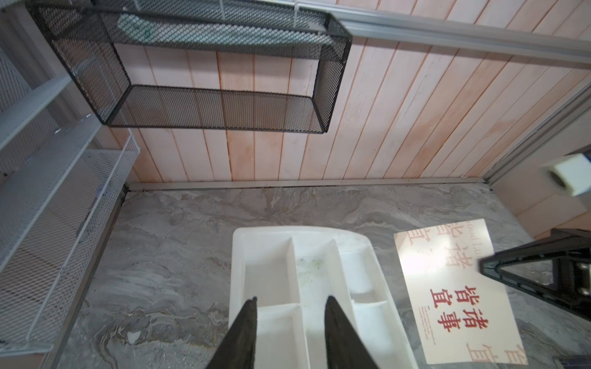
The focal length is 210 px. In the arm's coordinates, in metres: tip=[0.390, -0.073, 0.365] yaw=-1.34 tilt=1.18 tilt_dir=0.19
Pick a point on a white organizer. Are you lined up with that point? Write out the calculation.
White organizer: at (294, 265)
Where the gripper would land if it went straight down: (268, 359)
Error right in the image ~ 0.014 m
Error up in the image ~ 0.057 m
Image right, in the arm's axes = (cos(yaw), sin(yaw)) = (cos(-1.34), sin(-1.34)) = (0.229, -0.973)
Image up, in the arm's axes = (-sin(yaw), cos(yaw)) = (0.973, 0.229)
Move = error right * image right + error up * image up = 0.014 * (0.229, -0.973) + 0.057 * (0.973, 0.229) = (0.059, -0.001) m
New position = tip + move = (0.390, -0.073) + (0.059, -0.001) = (0.449, -0.074) m
Distance to move = sqrt(0.059**2 + (-0.001)**2) = 0.059 m
Lined up (within 0.02 m)? 0.059 >= 0.02, so no
